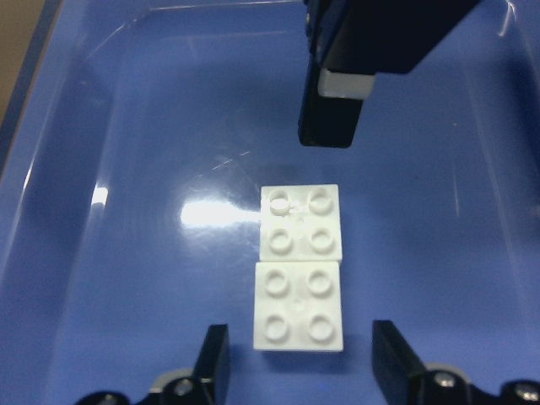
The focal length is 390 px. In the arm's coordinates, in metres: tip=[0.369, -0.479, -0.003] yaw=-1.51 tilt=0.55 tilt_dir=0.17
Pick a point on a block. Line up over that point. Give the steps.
Block: at (297, 316)
Going straight down, the gripper lands at: (300, 344)
Error right in the image: about -0.001 m
Error up in the image: about 0.007 m
Image right, in the arm's axes = (cos(yaw), sin(yaw)) = (cos(-1.51), sin(-1.51)) = (0.061, -0.998)
Image up, in the arm's axes = (-sin(yaw), cos(yaw)) = (0.998, 0.061)
Move = error right * image right + error up * image up = -0.001 * (0.061, -0.998) + 0.007 * (0.998, 0.061) = (0.007, 0.001) m
Goal = tip + move = (0.369, -0.479) + (0.007, 0.001) = (0.376, -0.478) m
Length of the move = sqrt(0.007^2 + 0.001^2) = 0.007 m
Already lined up (within 0.02 m)? 0.007 < 0.02, so yes
